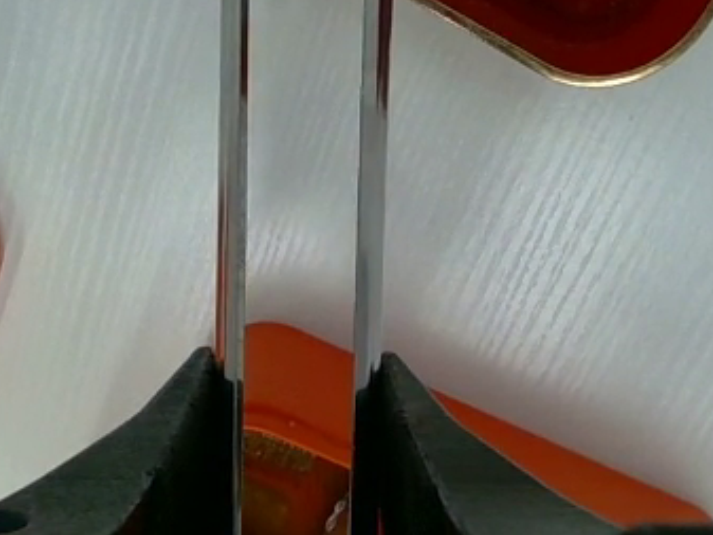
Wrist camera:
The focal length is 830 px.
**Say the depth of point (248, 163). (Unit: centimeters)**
roughly 23.7 cm

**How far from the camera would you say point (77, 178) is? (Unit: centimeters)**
roughly 23.9 cm

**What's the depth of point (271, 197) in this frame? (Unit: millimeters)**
roughly 240 mm

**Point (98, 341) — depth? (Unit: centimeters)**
roughly 25.6 cm

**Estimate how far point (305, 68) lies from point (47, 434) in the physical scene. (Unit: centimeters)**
roughly 14.6 cm

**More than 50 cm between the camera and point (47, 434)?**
no

